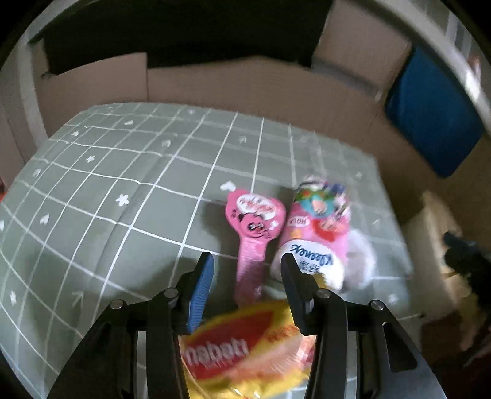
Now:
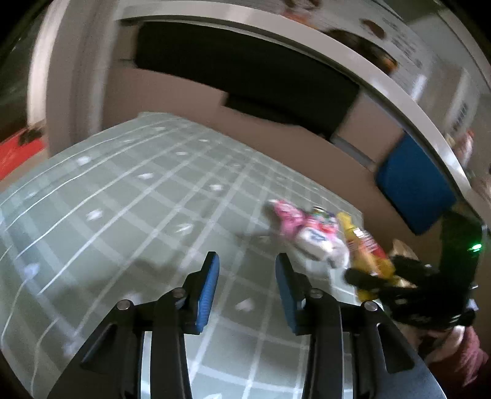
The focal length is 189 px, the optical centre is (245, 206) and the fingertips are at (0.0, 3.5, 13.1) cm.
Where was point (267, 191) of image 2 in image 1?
[219, 171]
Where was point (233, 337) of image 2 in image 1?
out of view
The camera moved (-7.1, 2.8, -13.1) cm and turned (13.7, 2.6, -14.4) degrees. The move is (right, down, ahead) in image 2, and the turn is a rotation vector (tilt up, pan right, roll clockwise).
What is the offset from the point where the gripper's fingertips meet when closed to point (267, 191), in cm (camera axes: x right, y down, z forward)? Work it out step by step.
Match in image 1: (219, 171)
Lens distortion: small
Without the rotation = (219, 171) rotated by (-13.7, -2.6, 14.4) degrees = (215, 210)
Shift in x = 215 − 267 = -52 px
Pixels from centre = 215 − 245 = -30 px
Depth = (focal length × move right − pixels from centre × move ahead) ÷ shift = (189 × (-7.1) − (-30) × (-13.1)) ÷ (-52) = (-1341.9 − 393) ÷ (-52) = -1734.9 ÷ (-52) = 33.4 cm
Right of the camera = (x − centre x) × depth ÷ focal length = (267 − 245) × 33.4 ÷ 189 = 3.9 cm
Down from the camera = (y − centre y) × depth ÷ focal length = (191 − 206) × 33.4 ÷ 189 = -2.7 cm
From the fingertips = (right, down, depth) − fingertips = (3.9, -2.7, 33.4) − (0.0, 3.5, 13.1) = (3.9, -6.2, 20.3) cm
Is that point where the fingertips would close? no
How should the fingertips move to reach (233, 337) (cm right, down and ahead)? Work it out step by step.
Match in image 1: out of view, so can't triangulate
Depth ≈ 13.3 cm
Right of the camera ≈ -1.1 cm
Down from the camera ≈ 11.2 cm
From the fingertips = (right, down, depth) − fingertips = (-1.1, 11.2, 13.3) − (0.0, 3.5, 13.1) = (-1.1, 7.7, 0.2) cm
Is that point where the fingertips would close? no
